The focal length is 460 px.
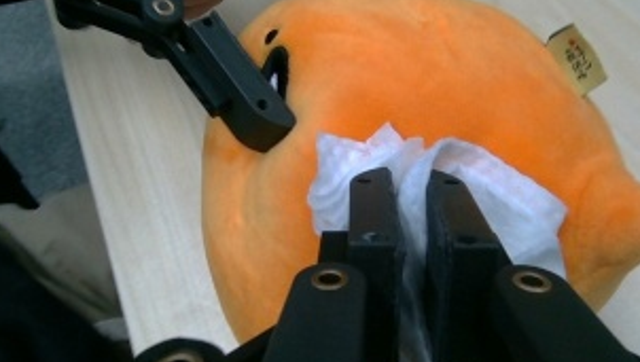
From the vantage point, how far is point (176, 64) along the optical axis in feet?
0.438

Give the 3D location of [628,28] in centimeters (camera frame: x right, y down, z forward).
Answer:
(16.5, -8.2, 23.1)

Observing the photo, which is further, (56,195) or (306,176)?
(56,195)

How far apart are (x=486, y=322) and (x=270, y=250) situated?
5.6 cm

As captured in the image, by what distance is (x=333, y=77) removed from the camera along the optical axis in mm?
130

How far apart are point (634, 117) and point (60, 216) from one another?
1.119ft

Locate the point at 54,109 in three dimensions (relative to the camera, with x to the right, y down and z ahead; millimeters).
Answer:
(-673, -184, 1221)

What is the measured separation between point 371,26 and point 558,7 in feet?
0.571

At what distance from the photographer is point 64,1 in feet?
0.407

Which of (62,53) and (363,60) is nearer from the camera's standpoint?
(363,60)

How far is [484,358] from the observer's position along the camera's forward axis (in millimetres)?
72

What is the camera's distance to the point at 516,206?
0.094m

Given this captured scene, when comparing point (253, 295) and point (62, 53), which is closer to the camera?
point (253, 295)

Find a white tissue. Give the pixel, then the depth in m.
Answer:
[503,193], 0.095 m

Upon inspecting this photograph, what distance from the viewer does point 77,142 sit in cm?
115.1

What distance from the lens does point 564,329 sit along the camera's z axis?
0.055 m

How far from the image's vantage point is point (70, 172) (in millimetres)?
1111

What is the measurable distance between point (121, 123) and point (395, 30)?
6.71 inches
